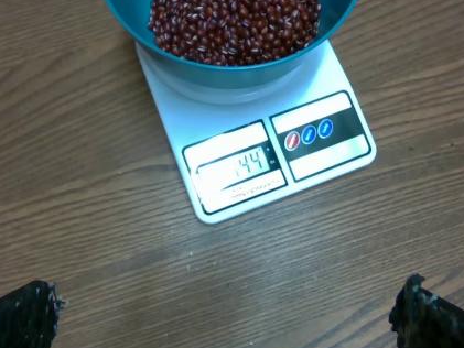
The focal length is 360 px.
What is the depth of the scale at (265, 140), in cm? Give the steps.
Actual size ≈ 15.1 cm
Opposite edges: (168, 137), (344, 72)
Apparent size = sqrt((344 - 168)^2 + (137 - 72)^2) = 188 px
Distance from the camera = focal length * actual size / apparent size = 360 * 15.1 / 188 = 28.9 cm
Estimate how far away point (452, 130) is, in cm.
30.5
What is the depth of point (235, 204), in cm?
27.3
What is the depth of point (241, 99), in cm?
26.8
